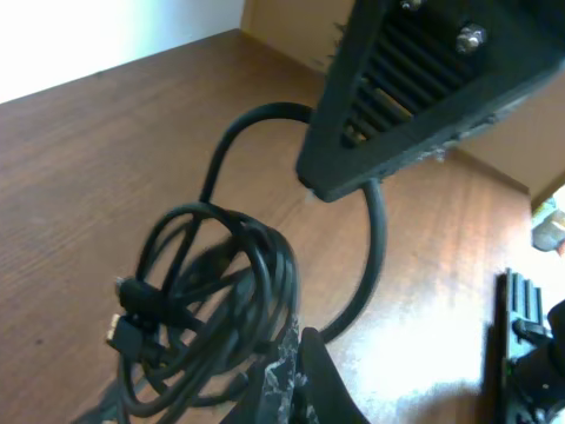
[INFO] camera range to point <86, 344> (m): 0.360
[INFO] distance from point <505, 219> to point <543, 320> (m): 0.254
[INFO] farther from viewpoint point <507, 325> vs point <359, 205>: point <359, 205>
